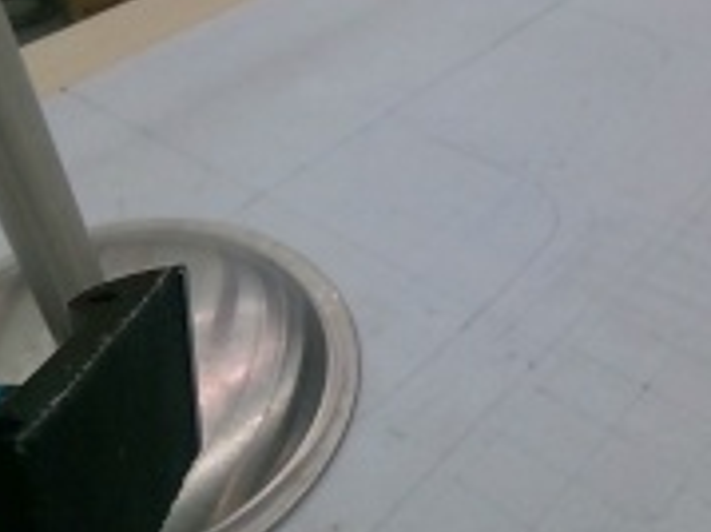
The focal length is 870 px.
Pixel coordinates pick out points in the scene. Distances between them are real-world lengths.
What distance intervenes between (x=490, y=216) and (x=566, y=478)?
0.113 meters

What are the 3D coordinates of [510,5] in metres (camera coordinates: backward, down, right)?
(-0.436, -0.132, 0.079)

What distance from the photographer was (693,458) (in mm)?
227

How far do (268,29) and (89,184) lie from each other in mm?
136

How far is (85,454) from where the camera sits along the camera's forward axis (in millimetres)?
77

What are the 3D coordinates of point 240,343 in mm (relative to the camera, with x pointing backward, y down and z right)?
(-266, 24, -34)

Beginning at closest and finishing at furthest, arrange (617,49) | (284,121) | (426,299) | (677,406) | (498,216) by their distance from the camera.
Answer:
(677,406), (426,299), (498,216), (284,121), (617,49)

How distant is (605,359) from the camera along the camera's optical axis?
0.839 feet

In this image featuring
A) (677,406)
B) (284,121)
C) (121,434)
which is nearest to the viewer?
(121,434)

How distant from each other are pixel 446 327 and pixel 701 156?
13.7 cm

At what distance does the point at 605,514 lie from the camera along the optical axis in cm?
21.6

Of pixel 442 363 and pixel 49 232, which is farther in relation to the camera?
pixel 442 363

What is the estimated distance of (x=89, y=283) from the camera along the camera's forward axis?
9.07 inches

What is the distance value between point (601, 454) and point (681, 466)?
0.069ft

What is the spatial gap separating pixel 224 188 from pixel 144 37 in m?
0.136

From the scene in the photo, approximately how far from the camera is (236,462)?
0.763 feet

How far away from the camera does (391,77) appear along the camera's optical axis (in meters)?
0.387

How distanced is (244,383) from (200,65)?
200mm

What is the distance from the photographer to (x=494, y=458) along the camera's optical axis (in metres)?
0.232

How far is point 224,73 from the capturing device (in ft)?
1.301

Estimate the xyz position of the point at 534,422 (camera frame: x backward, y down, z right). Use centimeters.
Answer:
(-24.0, 4.4, 5.1)

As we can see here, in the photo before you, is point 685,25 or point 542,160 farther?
point 685,25
